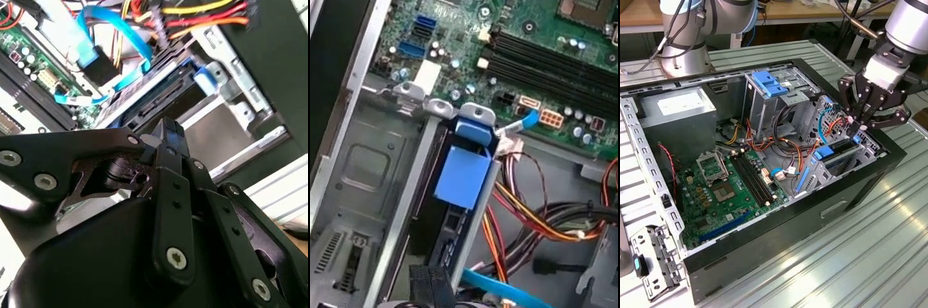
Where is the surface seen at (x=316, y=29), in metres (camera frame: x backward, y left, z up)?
(-0.158, 0.063, 0.053)

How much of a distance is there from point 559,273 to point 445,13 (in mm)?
249

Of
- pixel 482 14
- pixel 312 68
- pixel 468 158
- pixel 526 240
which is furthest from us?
pixel 482 14

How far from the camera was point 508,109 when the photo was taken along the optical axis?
0.34 meters

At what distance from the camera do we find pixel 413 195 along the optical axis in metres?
0.19

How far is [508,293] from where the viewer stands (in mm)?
243

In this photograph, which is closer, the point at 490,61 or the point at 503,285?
the point at 503,285

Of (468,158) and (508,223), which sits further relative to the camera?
(508,223)

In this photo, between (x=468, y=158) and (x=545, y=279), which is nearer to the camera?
(x=468, y=158)

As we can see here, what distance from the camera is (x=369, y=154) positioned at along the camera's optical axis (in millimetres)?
335

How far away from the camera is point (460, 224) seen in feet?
0.66

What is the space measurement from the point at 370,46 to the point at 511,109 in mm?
186

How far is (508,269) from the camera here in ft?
0.95

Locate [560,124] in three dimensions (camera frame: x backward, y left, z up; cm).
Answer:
(-33.4, -7.7, 2.4)

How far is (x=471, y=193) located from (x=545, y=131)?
170 millimetres

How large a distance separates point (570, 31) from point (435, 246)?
0.761 ft

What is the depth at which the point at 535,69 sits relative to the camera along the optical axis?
33.4 cm

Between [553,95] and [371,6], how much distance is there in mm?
207

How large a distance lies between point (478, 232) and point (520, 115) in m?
0.11

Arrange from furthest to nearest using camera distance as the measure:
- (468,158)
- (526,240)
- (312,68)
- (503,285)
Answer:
(526,240) > (503,285) > (468,158) > (312,68)

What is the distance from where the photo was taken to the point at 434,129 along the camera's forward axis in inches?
7.49

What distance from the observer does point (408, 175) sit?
19.1 cm

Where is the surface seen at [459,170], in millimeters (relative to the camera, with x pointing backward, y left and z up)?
(-190, 3, -8)
